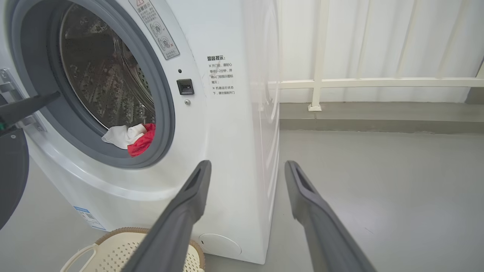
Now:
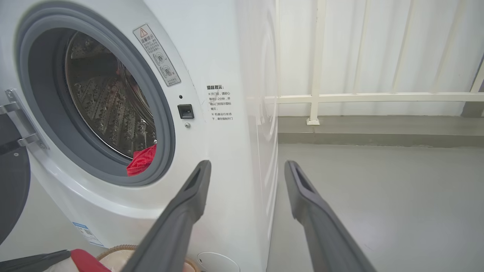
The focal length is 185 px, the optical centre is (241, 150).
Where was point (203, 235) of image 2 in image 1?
[204, 217]
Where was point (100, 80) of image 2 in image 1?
[97, 62]
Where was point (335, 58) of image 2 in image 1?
[339, 41]
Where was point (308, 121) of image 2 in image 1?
[310, 107]
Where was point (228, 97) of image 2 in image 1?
[230, 69]
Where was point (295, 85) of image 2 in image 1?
[297, 69]
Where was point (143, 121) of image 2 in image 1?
[141, 105]
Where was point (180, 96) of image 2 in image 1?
[180, 71]
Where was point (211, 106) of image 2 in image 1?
[212, 79]
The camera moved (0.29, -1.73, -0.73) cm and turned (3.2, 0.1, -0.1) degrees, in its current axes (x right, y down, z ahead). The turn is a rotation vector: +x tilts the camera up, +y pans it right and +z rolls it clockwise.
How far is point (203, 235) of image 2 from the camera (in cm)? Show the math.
Match in image 1: (204, 217)
Lens distortion: small
Corrected for the turn = (204, 217) rotated by (-3.2, -0.1, 0.1) degrees = (203, 229)
Shift in y = 229 - 235 = -6 px, too small to triangulate
Depth: about 39.9 cm
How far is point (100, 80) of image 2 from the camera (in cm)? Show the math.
Match in image 1: (97, 62)
Lens distortion: small
Corrected for the turn = (97, 62) rotated by (-3.2, -0.1, 0.1) degrees = (100, 74)
Shift in y = 74 - 80 = -6 px, too small to triangulate
Depth: about 59.3 cm
